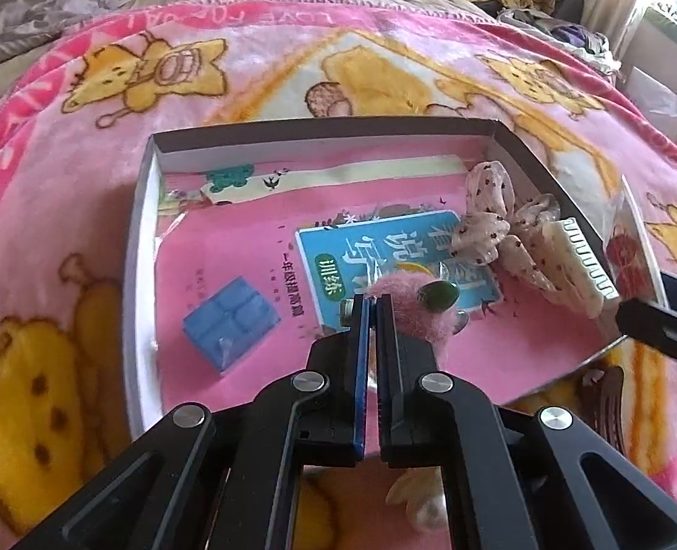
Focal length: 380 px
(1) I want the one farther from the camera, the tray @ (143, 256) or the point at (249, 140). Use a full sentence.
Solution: Depth comparison of the tray @ (143, 256) and the point at (249, 140): the farther is the point at (249, 140).
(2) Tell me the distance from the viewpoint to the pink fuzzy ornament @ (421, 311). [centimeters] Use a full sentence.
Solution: The distance between the lens and the pink fuzzy ornament @ (421, 311) is 13.1 cm.
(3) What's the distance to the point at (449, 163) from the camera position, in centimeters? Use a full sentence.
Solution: In this image, the depth of the point at (449, 163) is roughly 31.7 cm.
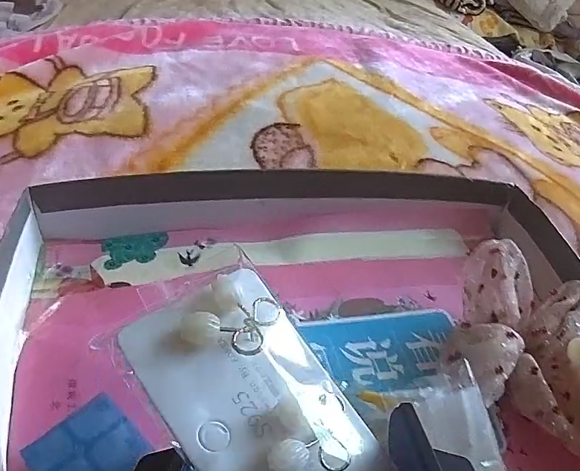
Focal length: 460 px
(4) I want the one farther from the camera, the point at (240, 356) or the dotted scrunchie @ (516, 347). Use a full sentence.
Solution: Depth comparison of the point at (240, 356) and the dotted scrunchie @ (516, 347): the farther is the dotted scrunchie @ (516, 347).
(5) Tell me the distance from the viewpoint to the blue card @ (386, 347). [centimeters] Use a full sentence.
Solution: The distance between the lens and the blue card @ (386, 347) is 21.0 cm.
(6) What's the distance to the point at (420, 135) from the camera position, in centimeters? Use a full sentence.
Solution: In this image, the depth of the point at (420, 135) is roughly 40.6 cm.
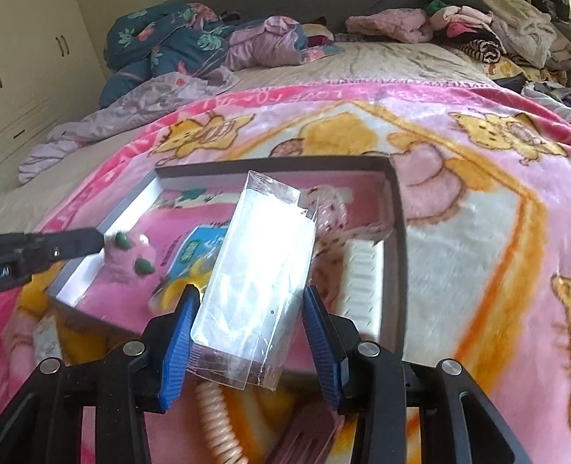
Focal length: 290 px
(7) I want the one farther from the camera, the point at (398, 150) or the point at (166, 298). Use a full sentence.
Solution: Depth comparison of the point at (398, 150) and the point at (166, 298): the farther is the point at (398, 150).
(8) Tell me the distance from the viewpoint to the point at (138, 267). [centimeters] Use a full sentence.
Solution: The distance between the lens and the point at (138, 267) is 17.3 cm.
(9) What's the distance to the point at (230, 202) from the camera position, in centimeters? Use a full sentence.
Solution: In this image, the depth of the point at (230, 202) is roughly 33.1 cm.
